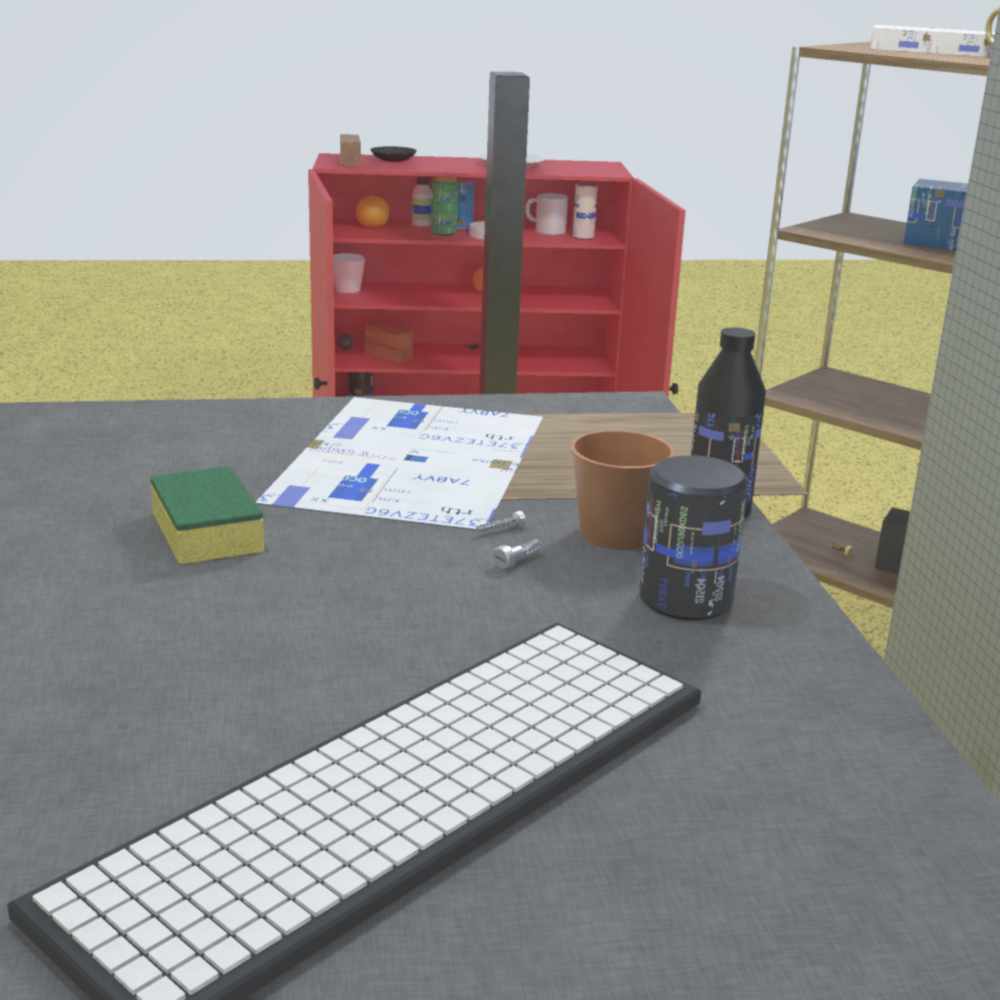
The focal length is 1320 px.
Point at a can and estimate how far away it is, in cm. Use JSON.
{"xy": [692, 537], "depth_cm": 97.8}
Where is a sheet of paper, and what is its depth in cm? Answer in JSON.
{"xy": [408, 463], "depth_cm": 127.7}
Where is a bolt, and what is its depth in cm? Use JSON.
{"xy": [510, 554], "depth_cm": 107.0}
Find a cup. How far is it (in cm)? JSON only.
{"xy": [615, 487], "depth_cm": 108.7}
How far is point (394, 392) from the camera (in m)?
3.542
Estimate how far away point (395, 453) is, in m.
1.300
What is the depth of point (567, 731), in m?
0.838
